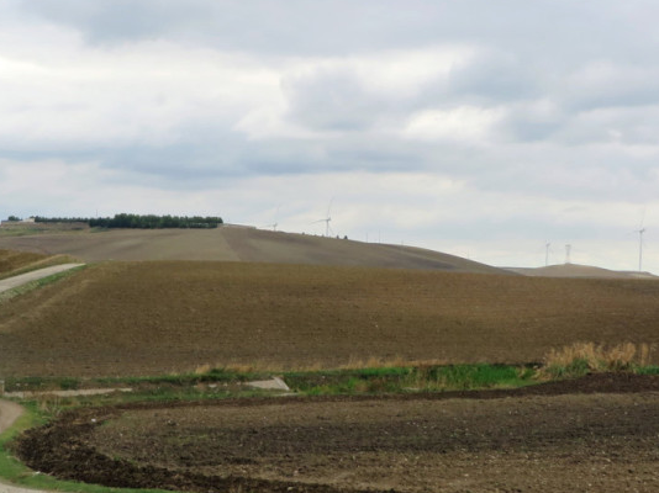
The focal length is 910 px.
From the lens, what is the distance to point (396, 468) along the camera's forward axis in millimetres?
23387

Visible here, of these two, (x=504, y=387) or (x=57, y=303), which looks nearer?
(x=504, y=387)

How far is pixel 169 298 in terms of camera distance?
62149 mm

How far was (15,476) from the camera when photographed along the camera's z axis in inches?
869

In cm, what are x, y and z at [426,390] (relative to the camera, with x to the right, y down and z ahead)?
(443, 663, 4177)

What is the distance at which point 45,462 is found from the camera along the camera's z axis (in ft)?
78.6

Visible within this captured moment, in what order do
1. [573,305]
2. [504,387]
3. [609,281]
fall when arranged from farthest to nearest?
[609,281]
[573,305]
[504,387]

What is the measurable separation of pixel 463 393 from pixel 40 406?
17.8 m

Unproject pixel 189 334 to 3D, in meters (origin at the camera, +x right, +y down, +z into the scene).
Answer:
(-8.14, 5.15, 52.42)

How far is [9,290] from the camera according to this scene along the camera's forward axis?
2542 inches

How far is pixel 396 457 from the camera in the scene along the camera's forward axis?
25.0 metres

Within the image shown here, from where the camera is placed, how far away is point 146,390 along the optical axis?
1589 inches

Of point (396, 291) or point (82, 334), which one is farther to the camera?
point (396, 291)

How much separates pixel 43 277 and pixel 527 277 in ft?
134

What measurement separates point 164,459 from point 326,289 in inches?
1720

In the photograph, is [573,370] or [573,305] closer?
[573,370]

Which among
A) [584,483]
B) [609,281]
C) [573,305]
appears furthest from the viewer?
[609,281]

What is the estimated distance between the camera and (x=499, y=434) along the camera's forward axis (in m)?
28.8

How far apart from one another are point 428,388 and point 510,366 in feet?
22.4

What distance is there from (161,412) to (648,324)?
34704mm

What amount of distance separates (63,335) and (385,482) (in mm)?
33762

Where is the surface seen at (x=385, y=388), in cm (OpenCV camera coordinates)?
(260, 665, 4222)

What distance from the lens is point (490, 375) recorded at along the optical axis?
45.8 metres
